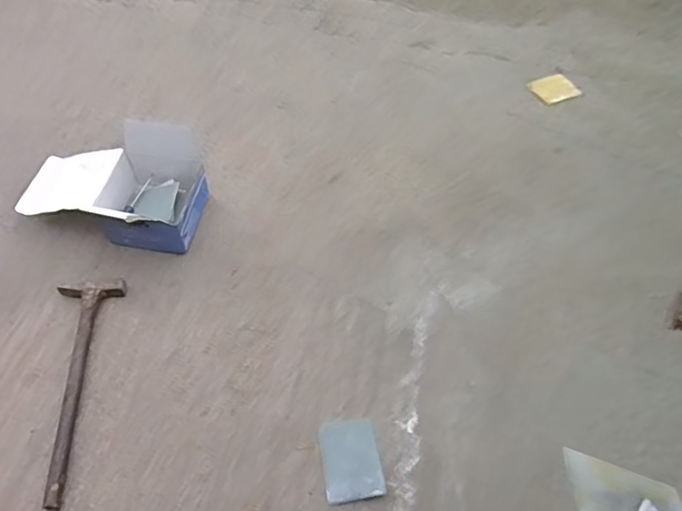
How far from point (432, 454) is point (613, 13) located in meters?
1.297

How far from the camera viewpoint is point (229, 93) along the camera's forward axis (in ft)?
3.604

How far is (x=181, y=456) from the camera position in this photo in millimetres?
687

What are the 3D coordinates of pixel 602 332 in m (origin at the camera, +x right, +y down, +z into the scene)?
(0.398, 0.117, 0.828)

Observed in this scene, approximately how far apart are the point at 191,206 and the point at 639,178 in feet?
2.695

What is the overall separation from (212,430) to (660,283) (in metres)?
0.745

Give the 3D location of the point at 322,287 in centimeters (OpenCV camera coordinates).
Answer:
(-3.0, 5.0, 85.0)

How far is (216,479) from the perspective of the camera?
671 mm

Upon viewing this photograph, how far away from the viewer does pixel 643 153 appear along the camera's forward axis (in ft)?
3.491

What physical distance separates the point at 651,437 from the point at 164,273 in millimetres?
745

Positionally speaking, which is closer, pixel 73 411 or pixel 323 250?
pixel 73 411

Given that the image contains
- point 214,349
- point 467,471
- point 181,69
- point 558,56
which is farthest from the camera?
point 558,56

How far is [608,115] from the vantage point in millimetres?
1123

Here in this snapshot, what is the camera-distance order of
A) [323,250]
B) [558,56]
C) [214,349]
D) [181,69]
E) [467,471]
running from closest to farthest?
[467,471]
[214,349]
[323,250]
[181,69]
[558,56]

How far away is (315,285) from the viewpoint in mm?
852

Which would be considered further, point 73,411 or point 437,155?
point 437,155

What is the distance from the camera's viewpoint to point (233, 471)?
677 millimetres

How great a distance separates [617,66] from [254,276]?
97.9 cm

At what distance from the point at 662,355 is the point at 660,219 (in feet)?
0.916

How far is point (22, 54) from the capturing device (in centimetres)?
113.8

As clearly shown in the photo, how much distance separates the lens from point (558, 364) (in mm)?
787

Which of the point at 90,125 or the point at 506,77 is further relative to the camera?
the point at 506,77

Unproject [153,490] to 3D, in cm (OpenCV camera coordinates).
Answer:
(-23.1, 28.9, 66.1)
